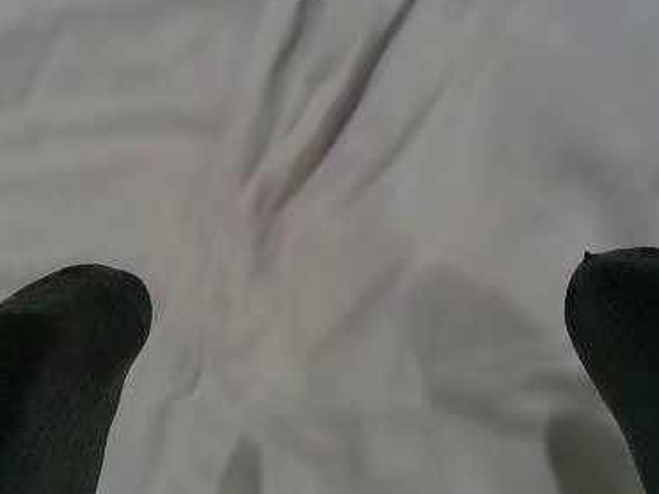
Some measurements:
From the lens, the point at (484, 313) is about 18 cm away.
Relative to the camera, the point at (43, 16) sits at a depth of 28 cm.
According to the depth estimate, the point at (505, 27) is 21 cm from the camera.
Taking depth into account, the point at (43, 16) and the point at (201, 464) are 20 cm apart.
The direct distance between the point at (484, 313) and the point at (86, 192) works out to 14 cm.
